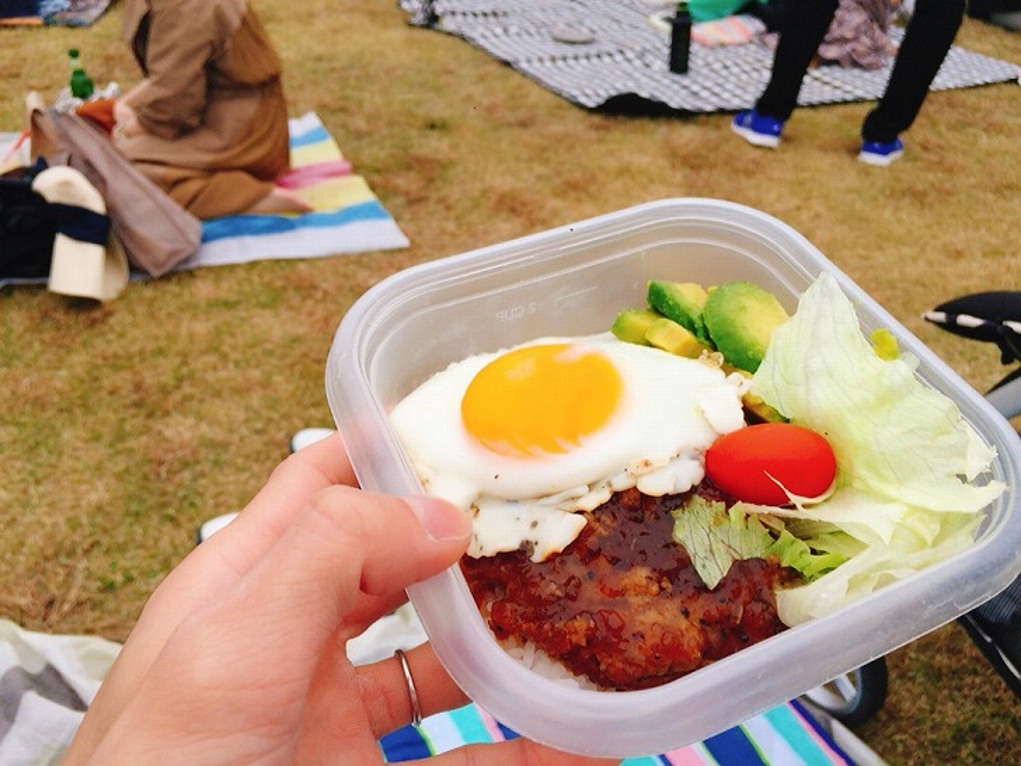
spatial distance the fried egg at (561, 434) to the shredded lettuce at (875, 469) (m):
0.075
the fried egg distance to camera (m):
0.286
d(the hamburger steak at (627, 598), pixel (802, 271)) (m):
0.116
depth at the shredded lettuce at (875, 469) (m):
0.285
the hamburger steak camera distance (m):
0.270
